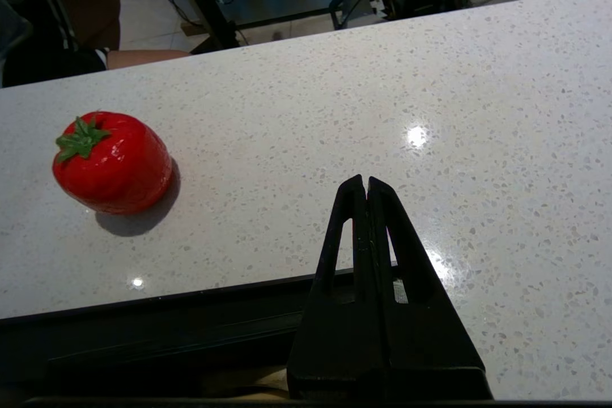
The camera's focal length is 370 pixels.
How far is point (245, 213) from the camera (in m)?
0.279
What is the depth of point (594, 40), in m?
0.274
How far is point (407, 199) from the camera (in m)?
0.256
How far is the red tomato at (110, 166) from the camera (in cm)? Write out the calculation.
Physical size ≈ 7.1 cm
Endpoints: (85, 204), (140, 121)
Size in the image = √((140 - 85)² + (204 - 121)²) = 100 px
Distance from the camera = focal length · physical size / size in the image = 370 · 7.1 / 100 = 26.3 cm
